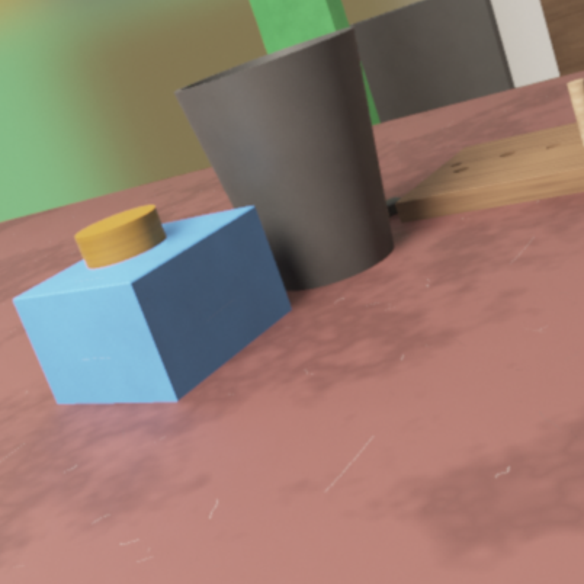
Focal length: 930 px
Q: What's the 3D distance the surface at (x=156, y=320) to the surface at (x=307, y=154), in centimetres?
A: Approx. 10.5 cm.
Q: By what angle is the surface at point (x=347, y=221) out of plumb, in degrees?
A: Approx. 7 deg.
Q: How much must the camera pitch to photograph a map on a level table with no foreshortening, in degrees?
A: Approx. 74 deg.
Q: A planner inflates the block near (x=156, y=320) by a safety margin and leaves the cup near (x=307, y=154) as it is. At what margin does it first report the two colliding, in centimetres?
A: Approx. 1.6 cm.
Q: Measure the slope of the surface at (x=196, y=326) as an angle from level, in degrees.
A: Approx. 90 deg.
